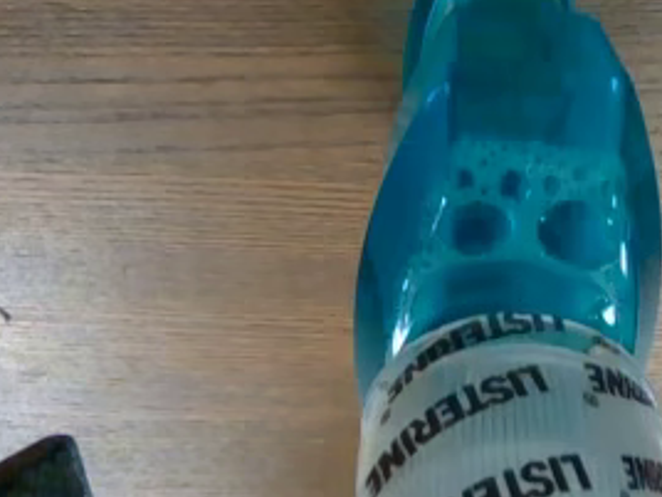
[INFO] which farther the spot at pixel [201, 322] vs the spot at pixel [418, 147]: The spot at pixel [201, 322]
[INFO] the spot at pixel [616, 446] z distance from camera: 7.0 cm
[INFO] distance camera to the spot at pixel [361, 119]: 22.8 cm
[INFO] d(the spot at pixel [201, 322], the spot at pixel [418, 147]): 19.6 cm
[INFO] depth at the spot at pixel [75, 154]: 24.8 cm
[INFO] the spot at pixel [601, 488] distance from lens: 6.7 cm
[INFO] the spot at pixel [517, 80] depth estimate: 8.7 cm
